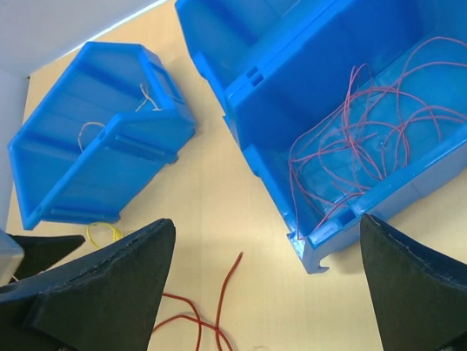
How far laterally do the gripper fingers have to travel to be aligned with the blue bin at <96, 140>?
left: 20 cm
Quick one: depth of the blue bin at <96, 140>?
38 cm
